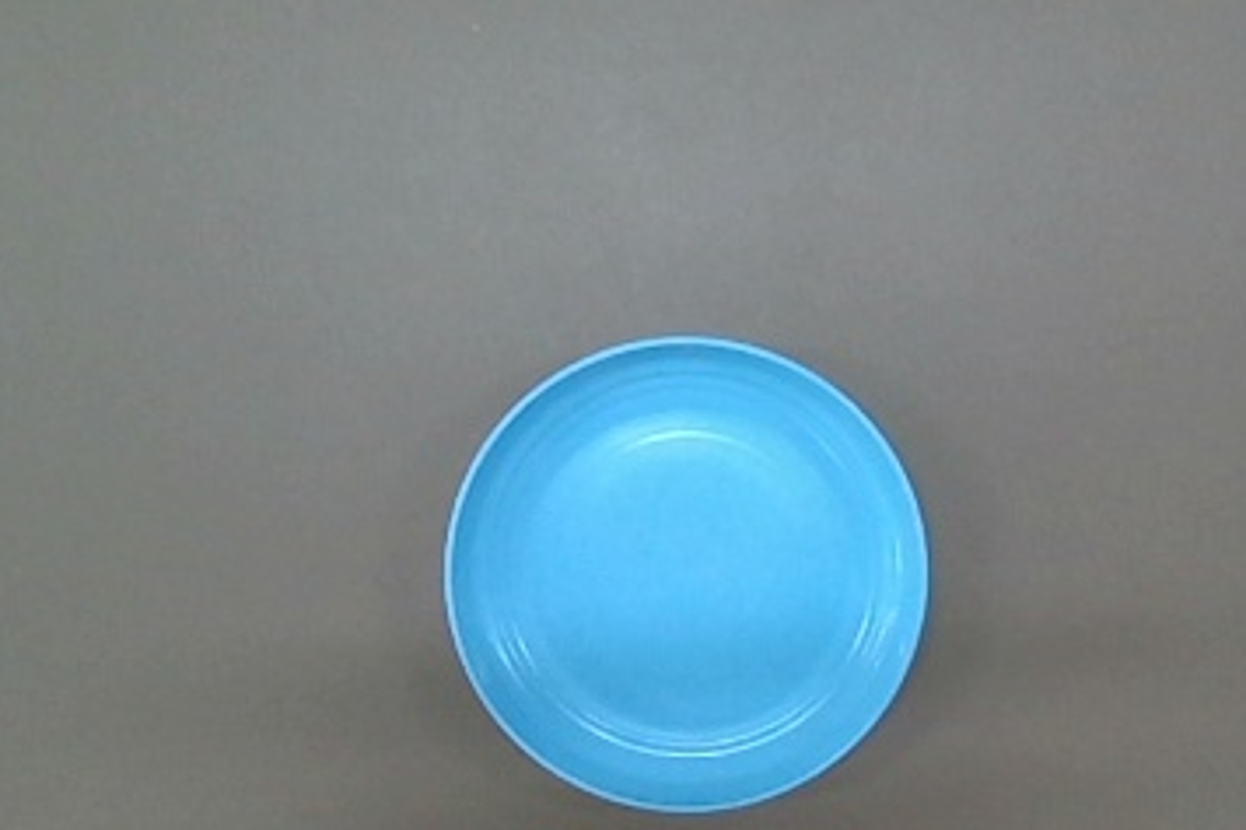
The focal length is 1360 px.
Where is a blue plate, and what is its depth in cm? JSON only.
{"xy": [684, 548], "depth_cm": 57.6}
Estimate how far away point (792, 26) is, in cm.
55.9
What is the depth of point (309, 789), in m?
0.59
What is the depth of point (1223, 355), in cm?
58.2
